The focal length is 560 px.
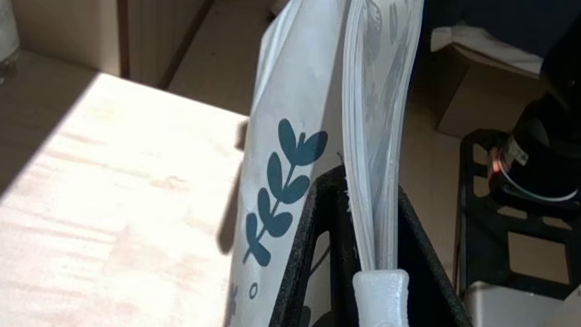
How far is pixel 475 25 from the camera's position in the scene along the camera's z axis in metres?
1.47

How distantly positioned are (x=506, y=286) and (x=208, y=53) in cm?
140.7

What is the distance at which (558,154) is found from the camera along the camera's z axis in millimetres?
522

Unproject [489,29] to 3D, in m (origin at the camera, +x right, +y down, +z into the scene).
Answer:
(0.519, -0.348, 1.461)

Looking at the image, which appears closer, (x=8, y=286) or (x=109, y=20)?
(x=8, y=286)

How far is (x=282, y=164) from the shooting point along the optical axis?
0.15m

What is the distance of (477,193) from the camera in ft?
1.89

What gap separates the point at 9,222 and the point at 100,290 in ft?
0.24

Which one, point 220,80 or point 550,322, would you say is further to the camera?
point 220,80

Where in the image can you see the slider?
[382, 320]

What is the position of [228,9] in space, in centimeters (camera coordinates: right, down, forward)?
(-20.6, -51.3, 191.9)

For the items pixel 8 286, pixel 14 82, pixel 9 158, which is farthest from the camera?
pixel 14 82

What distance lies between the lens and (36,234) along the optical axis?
33.7cm

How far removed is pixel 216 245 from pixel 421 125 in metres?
1.45

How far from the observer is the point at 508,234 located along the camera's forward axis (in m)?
0.55

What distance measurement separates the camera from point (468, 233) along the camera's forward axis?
0.54 meters

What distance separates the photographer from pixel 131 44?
0.45 m

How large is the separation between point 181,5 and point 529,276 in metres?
1.24
